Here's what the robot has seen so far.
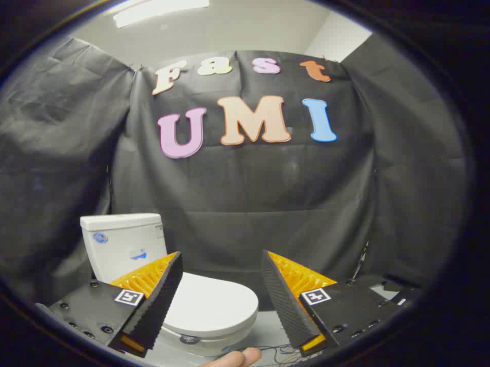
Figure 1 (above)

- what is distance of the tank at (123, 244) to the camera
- About 17.1 inches
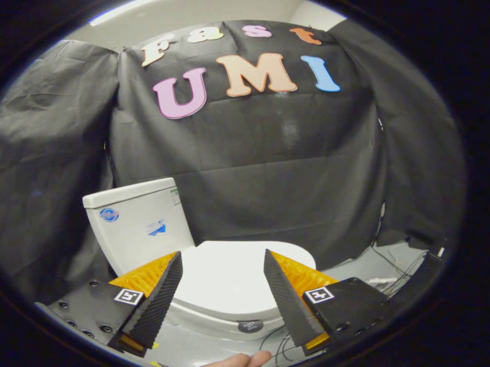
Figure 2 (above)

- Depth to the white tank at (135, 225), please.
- About 15.6 inches
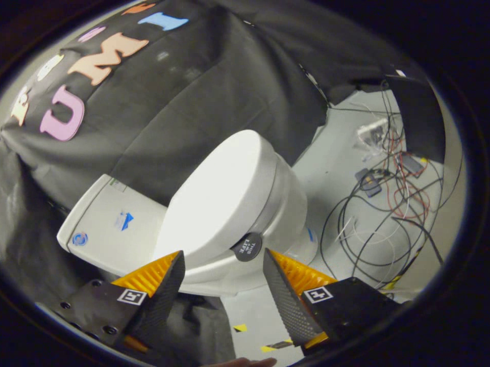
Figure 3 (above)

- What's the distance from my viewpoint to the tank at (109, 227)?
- About 13.8 inches
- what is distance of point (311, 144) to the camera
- About 34.3 inches
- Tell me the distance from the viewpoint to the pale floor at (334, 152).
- About 28.3 inches
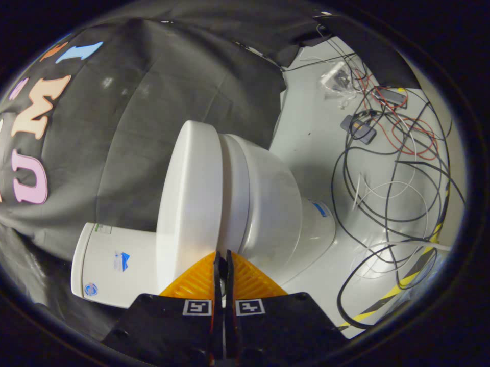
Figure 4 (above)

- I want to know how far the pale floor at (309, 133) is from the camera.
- About 24.2 inches
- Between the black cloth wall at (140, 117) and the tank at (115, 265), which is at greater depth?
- The black cloth wall
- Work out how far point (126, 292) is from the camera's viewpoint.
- About 10.0 inches
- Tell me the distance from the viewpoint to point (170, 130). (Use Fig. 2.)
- About 28.8 inches
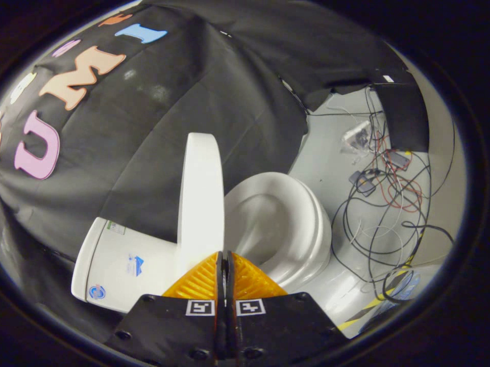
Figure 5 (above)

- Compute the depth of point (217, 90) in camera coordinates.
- About 26.5 inches
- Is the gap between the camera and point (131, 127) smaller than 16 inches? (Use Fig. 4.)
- Nope
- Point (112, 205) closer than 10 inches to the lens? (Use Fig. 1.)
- Nope
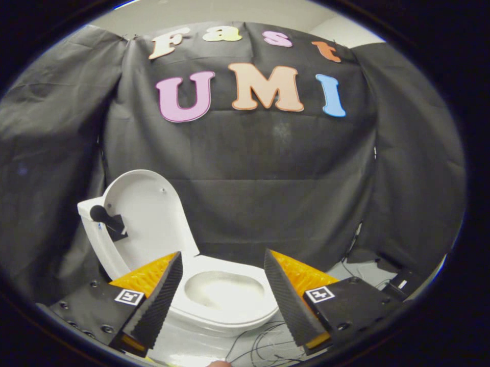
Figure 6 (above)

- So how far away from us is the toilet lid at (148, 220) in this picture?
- About 18.8 inches
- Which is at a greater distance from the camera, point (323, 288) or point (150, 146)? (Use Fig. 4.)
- Point (150, 146)
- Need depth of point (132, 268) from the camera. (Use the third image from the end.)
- About 13.1 inches
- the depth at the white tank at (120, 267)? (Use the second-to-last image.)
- About 11.2 inches
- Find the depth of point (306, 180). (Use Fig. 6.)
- About 32.7 inches
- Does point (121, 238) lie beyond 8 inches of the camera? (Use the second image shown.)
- Yep
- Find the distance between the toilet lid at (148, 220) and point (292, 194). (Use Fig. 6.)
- About 26.3 inches
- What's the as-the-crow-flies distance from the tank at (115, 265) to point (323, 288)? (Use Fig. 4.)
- About 25.3 inches
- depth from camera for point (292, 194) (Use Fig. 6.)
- About 32.7 inches
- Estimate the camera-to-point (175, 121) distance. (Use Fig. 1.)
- About 32.5 inches
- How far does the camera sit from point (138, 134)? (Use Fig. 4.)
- About 21.7 inches
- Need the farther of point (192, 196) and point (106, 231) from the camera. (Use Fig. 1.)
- Point (192, 196)
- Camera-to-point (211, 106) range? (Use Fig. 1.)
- About 31.7 inches
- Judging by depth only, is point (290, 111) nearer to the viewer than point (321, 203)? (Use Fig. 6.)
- Yep
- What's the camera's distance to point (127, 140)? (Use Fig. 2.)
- About 28.5 inches
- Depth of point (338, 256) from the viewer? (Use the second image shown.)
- About 30.6 inches
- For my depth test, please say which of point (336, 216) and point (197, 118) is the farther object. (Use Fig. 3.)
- Point (197, 118)
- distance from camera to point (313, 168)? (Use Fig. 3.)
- About 30.2 inches
